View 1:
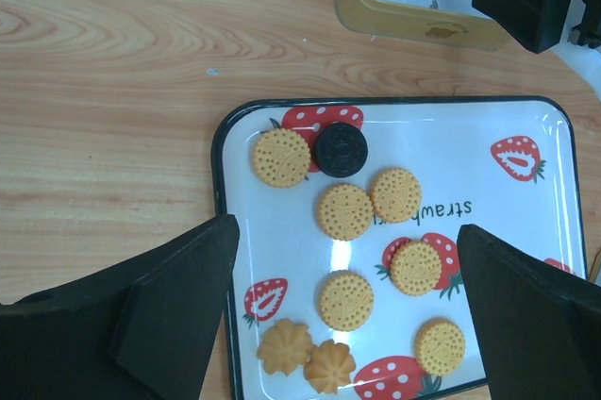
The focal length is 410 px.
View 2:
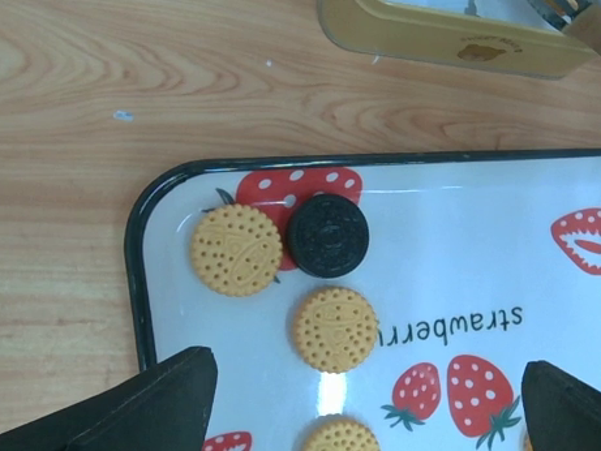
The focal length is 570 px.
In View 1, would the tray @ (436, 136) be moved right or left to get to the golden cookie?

Left

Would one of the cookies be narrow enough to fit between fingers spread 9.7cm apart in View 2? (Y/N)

Y

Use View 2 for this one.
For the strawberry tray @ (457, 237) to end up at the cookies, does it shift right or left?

Left

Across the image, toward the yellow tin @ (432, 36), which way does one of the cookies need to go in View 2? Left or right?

Right

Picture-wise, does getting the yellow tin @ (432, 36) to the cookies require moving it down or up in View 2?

Down

